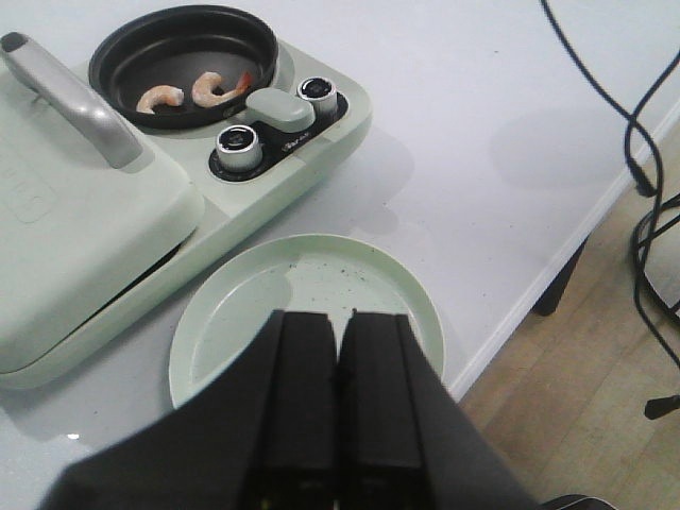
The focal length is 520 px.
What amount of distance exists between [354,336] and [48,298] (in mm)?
259

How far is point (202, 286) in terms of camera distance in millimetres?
380

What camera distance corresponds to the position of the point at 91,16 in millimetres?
656

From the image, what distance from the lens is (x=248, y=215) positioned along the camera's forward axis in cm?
38.4

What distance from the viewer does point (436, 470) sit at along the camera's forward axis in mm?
68

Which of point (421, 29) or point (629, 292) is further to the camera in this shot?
point (629, 292)

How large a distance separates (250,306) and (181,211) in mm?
94

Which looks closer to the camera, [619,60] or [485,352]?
[485,352]

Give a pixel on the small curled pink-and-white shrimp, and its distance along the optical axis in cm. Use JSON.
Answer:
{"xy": [159, 98], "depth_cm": 45.4}

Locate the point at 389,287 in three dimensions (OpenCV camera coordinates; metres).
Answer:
(0.037, 0.042, 0.394)

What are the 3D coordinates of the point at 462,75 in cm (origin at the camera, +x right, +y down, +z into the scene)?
(13.0, -16.6, 55.8)

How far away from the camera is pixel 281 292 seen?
1.302 ft

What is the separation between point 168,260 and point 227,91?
0.188 metres

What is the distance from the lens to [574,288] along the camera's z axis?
128.5 centimetres

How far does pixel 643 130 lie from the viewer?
0.495 m

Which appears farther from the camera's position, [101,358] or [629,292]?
[629,292]

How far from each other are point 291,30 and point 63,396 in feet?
1.515

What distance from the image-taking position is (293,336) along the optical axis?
0.103 metres
